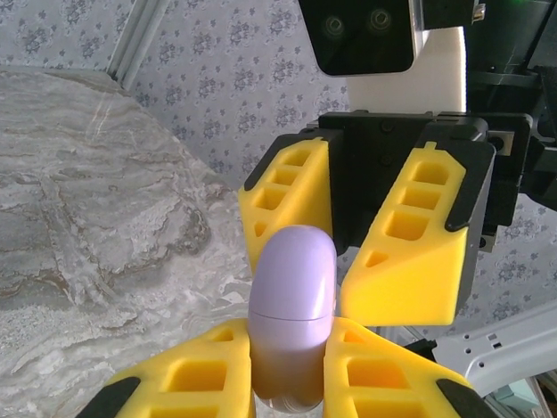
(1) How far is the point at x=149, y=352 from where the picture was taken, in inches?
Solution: 14
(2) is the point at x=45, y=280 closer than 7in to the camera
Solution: no
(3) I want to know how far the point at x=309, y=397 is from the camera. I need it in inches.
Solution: 3
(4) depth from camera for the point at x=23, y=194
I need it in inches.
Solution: 16
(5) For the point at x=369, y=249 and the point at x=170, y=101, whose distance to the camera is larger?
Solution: point at x=170, y=101
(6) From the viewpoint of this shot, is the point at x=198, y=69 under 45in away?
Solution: yes
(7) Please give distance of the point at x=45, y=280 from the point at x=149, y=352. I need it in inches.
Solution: 5
